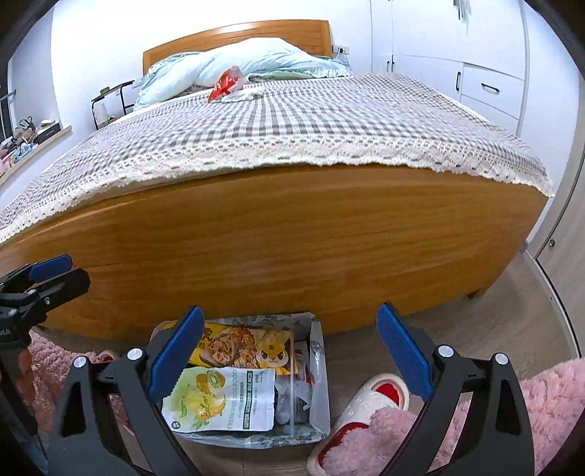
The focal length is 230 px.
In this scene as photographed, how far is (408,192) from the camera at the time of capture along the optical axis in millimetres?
199

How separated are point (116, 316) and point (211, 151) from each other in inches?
14.48

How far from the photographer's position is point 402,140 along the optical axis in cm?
18.7

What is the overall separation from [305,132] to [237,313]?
266 mm

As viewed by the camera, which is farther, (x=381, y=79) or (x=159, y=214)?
(x=381, y=79)

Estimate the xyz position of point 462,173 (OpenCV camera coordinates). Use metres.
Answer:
(0.194, -0.078, 0.191)

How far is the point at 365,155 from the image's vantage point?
0.587 feet

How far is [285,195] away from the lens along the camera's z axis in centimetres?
19.1

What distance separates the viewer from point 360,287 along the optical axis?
0.32 meters

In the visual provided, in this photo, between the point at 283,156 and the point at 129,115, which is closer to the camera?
the point at 283,156

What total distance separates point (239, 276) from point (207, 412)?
8.92 inches

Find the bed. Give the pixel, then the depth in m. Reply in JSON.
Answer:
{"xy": [293, 234], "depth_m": 0.225}

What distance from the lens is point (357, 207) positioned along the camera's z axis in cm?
20.9

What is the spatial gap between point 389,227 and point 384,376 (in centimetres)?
34.1

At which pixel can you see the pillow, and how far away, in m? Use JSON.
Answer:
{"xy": [249, 55], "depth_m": 0.915}

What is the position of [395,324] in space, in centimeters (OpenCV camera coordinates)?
(5.1, 4.0, 9.6)

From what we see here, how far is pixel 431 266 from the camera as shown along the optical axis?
307 mm

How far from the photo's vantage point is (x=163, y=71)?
114.6 cm

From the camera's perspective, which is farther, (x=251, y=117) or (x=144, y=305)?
(x=144, y=305)
